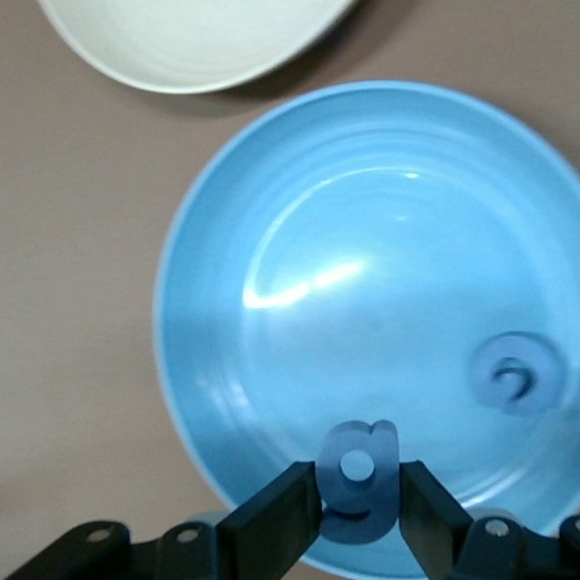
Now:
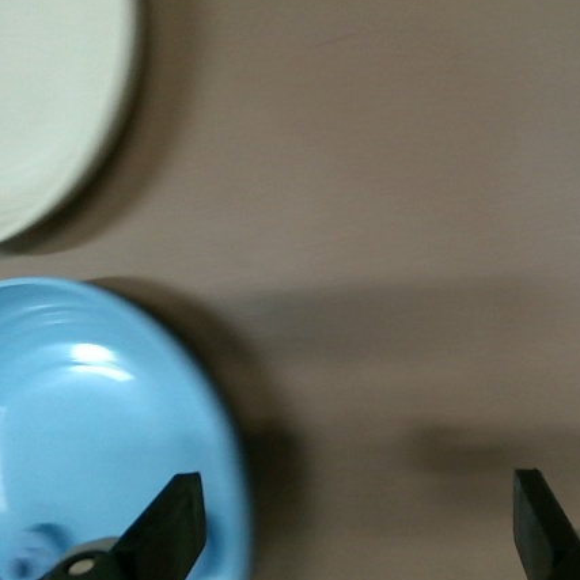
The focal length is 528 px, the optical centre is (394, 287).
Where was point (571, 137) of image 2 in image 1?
out of view
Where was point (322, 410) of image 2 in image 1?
out of view
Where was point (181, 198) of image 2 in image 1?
[435, 7]
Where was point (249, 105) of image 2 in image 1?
out of view
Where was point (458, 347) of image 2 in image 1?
out of view
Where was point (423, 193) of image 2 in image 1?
out of view
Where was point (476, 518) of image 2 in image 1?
out of view
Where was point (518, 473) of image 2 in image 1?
on the gripper
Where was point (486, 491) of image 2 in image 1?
out of view
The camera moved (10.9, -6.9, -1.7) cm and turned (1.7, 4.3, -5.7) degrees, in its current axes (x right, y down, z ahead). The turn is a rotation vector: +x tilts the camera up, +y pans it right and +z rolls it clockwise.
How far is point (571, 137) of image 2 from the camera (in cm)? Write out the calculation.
In image 1: out of view, so can't triangulate
Depth by eye ≈ 20.0 cm
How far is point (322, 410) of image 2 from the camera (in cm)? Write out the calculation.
In image 1: out of view, so can't triangulate
Depth by eye ≈ 22.4 cm
